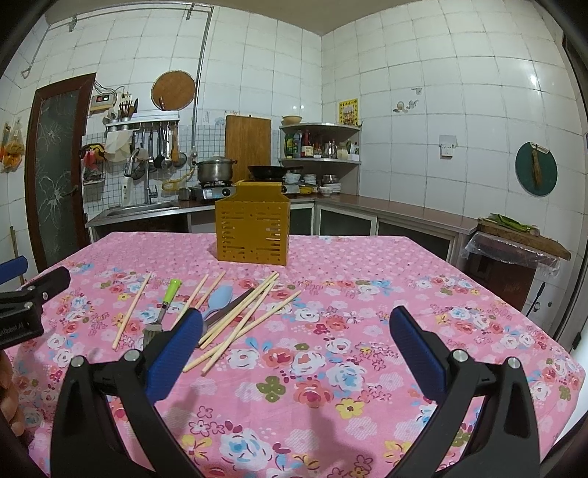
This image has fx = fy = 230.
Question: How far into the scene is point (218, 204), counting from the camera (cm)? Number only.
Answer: 44.2

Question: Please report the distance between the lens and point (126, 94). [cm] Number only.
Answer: 107.1

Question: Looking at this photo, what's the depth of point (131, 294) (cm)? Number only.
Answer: 30.3

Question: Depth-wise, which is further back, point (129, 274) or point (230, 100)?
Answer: point (230, 100)

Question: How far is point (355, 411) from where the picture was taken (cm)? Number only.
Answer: 15.4

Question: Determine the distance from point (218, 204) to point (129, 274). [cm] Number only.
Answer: 24.0

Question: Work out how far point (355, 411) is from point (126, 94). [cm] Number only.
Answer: 204.6

